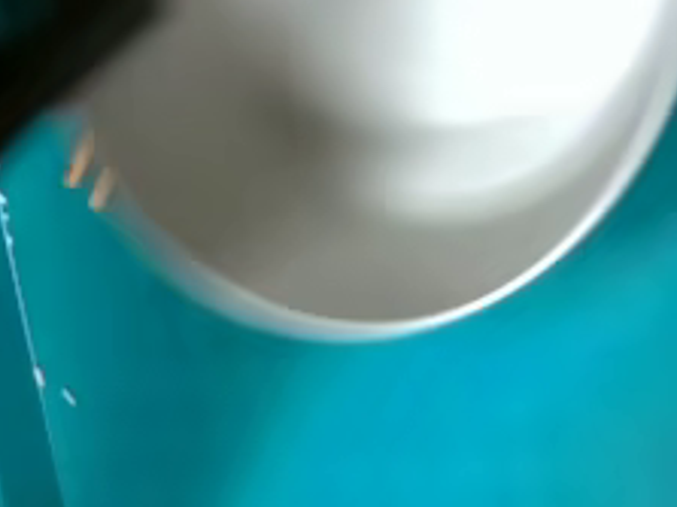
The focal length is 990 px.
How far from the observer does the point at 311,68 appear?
8.70 inches

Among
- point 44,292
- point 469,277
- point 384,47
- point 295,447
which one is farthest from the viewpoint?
point 44,292

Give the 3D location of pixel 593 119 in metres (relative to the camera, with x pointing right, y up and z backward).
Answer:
(0.053, 0.027, -0.200)

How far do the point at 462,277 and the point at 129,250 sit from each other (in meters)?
0.134

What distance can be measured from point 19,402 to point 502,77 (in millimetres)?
201

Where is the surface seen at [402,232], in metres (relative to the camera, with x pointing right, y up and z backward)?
(0.014, 0.004, -0.212)

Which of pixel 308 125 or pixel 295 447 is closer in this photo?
pixel 308 125

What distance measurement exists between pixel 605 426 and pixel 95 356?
0.539ft

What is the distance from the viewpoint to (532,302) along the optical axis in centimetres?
22.8

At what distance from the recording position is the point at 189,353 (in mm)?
292

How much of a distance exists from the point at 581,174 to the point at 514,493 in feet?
0.285

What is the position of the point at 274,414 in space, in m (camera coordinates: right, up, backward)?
(-0.017, -0.045, -0.277)

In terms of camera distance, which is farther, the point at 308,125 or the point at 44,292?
the point at 44,292

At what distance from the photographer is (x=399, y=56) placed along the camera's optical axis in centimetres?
21.7

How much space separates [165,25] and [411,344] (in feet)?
0.318

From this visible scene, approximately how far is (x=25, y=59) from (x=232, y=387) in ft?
0.461

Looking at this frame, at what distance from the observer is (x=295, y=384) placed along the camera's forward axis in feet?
0.890

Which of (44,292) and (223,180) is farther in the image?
(44,292)

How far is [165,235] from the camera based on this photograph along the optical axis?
192 mm

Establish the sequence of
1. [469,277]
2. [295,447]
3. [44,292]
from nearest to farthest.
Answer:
[469,277]
[295,447]
[44,292]

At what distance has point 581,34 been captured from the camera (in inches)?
7.89

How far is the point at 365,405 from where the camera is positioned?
0.850ft

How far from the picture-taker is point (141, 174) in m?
0.194
